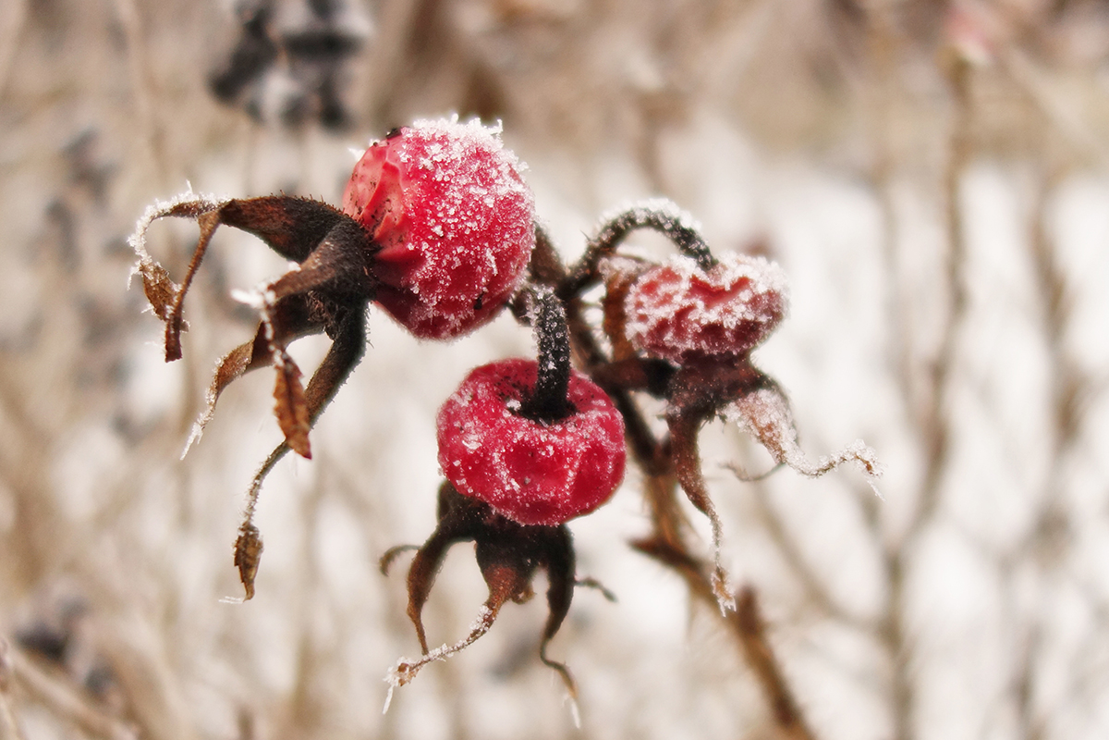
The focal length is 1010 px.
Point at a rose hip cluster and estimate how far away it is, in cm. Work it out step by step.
Location: (509, 408)
Edges: (143, 220), (870, 474)
Size in pixels = √((870 − 143)² + (474 − 220)²) = 770 px
Actual size ≈ 6.8 cm
Depth = focal length × actual size / size in pixels = 1010 × 6.8 / 770 = 8.9 cm
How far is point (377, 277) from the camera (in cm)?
8.6
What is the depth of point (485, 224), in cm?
8.5
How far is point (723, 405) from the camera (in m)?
0.092
